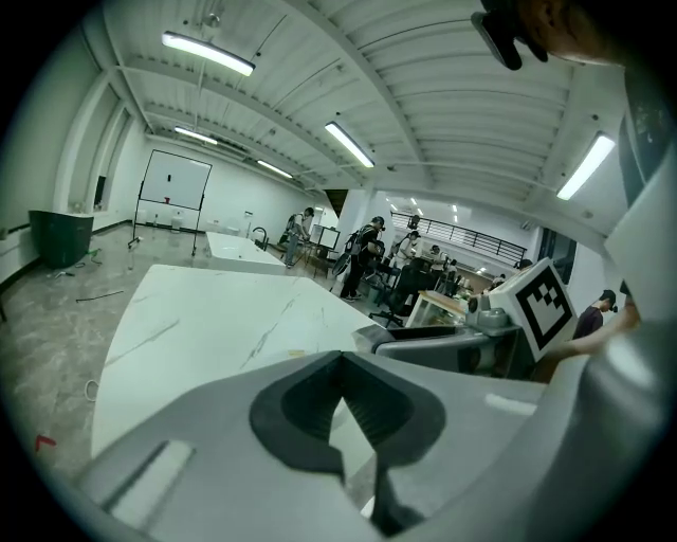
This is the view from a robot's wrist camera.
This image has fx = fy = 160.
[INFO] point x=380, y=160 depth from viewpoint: 2.89 m
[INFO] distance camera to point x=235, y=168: 3.88 m
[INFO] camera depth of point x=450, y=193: 2.62 m
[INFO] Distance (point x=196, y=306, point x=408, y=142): 2.78 m
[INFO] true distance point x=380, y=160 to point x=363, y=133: 0.80 m
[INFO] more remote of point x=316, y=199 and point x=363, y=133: point x=316, y=199
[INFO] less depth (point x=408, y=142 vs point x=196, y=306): point x=196, y=306
